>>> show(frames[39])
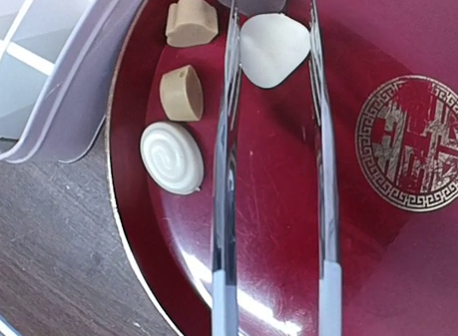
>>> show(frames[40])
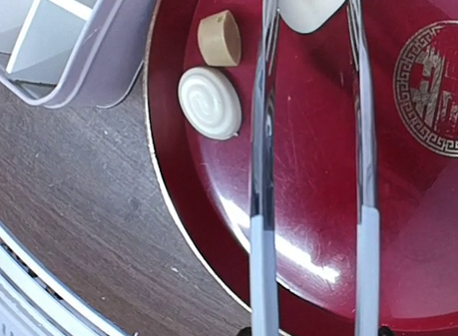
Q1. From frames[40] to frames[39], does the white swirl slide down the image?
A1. yes

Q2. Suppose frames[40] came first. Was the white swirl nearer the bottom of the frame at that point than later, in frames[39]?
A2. no

